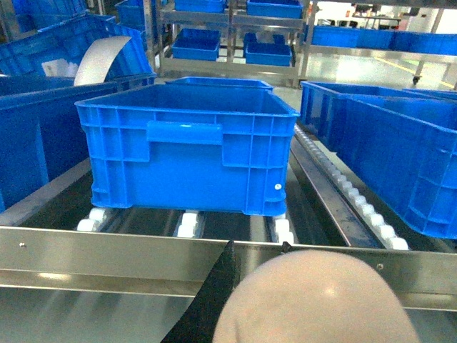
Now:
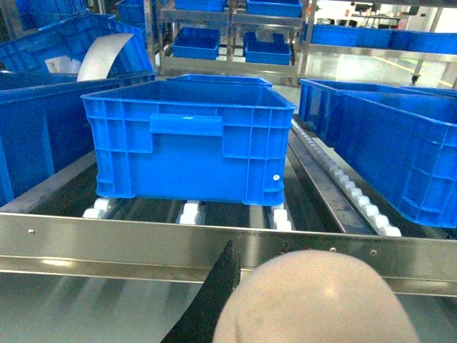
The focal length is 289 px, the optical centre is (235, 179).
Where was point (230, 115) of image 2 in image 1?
[230, 123]
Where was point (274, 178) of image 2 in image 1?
[276, 187]
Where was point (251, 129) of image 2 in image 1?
[252, 137]
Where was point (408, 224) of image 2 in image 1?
[415, 235]
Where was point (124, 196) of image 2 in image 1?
[120, 205]
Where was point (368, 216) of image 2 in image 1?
[373, 226]
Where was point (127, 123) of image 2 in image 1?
[123, 131]
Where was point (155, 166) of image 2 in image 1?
[152, 175]
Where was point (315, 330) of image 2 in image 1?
on the gripper
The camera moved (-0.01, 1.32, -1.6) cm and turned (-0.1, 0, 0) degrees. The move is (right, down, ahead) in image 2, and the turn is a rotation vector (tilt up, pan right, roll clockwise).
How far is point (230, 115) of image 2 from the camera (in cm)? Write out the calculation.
Match in image 1: (230, 123)
Lens distortion: small
With the camera's turn undone = (230, 123) rotated by (0.1, 0, 0) degrees = (230, 122)
Disparity in y = 122 - 115 = 7 px, too small to triangulate
Estimated depth ≈ 40.5 cm
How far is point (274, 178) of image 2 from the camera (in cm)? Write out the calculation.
Match in image 1: (276, 187)
Lens distortion: small
With the camera's turn undone = (276, 187) rotated by (0.1, 0, 0) degrees = (276, 186)
Disparity in y = 186 - 178 = 8 px, too small to triangulate
Estimated depth ≈ 45.1 cm
